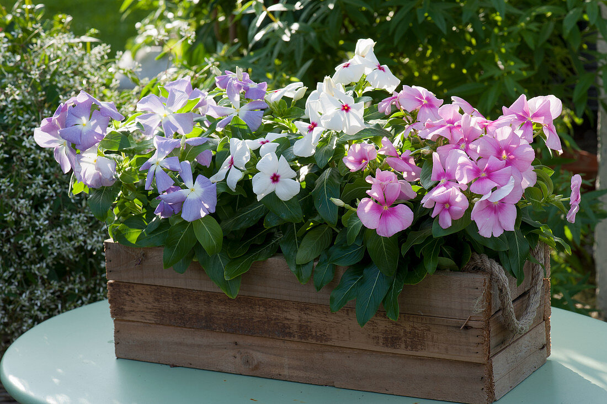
How wide should I open the fingers to get around the green leaf at pixel [371, 293]? 0.030 m
What's the range from the camera to the pink flower at pixel [507, 149]? 0.978 m
How far is the wooden crate from where the picture was taken? 1.101 m
Between the twisted rope at pixel [505, 288] and the green leaf at pixel [371, 293], what's the distance? 0.153 m
How far does the wooden crate extend at its longest? 0.530 m
At what distance from the camera does the twisted rope appear? 1.035 m
